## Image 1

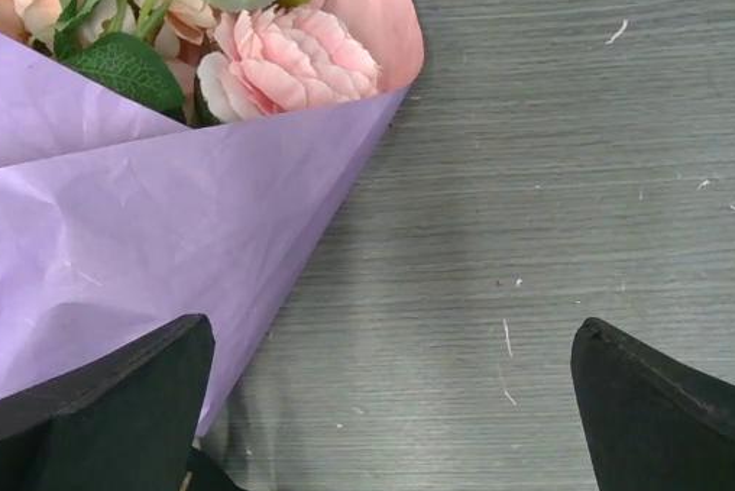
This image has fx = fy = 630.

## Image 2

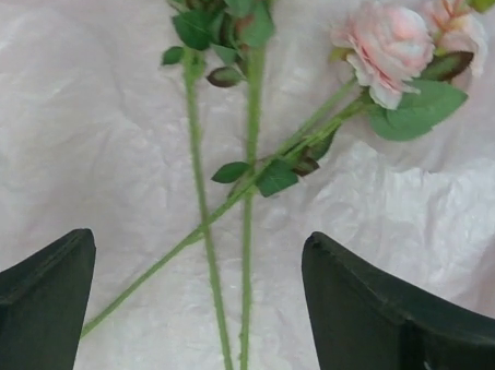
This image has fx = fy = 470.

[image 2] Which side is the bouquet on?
right
